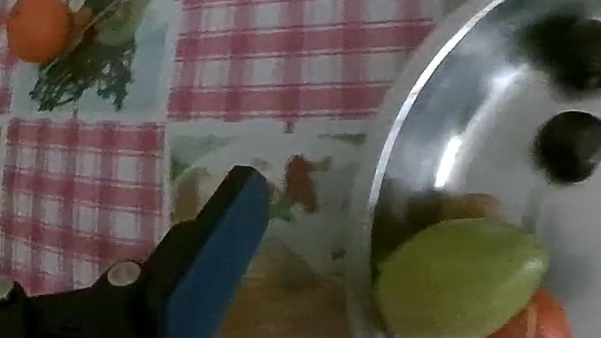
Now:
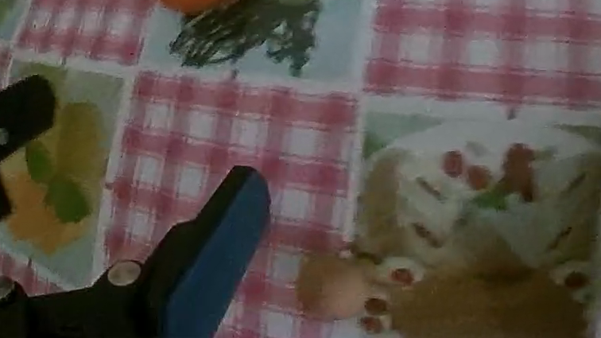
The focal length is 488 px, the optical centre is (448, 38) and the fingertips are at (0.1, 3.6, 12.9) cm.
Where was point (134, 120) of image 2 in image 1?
[10, 163]
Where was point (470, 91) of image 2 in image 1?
[253, 110]
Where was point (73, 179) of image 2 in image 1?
out of view
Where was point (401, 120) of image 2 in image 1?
[198, 142]
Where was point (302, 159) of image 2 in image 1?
[127, 184]
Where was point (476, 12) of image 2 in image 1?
[260, 34]
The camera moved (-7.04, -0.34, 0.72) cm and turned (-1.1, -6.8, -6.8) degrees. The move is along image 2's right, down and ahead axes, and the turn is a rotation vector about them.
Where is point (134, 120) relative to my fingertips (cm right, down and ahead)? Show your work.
In image 1: (10, 163)
Lens distortion: too large to triangulate
Estimated depth ≈ 20.1 cm
Right of the camera ≈ -15.4 cm
Down from the camera ≈ 4.0 cm
Offset = (right, down, depth) - fingertips = (-15.4, 4.0, 20.1) - (0.1, 3.6, 12.9) = (-15.5, 0.4, 7.2) cm
Between the fingers? no
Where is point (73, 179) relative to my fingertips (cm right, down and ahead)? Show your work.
In image 1: out of view, so can't triangulate
Estimated depth ≈ 19.1 cm
Right of the camera ≈ -19.5 cm
Down from the camera ≈ 7.3 cm
Offset = (right, down, depth) - fingertips = (-19.5, 7.3, 19.1) - (0.1, 3.6, 12.9) = (-19.6, 3.7, 6.2) cm
Between the fingers? no
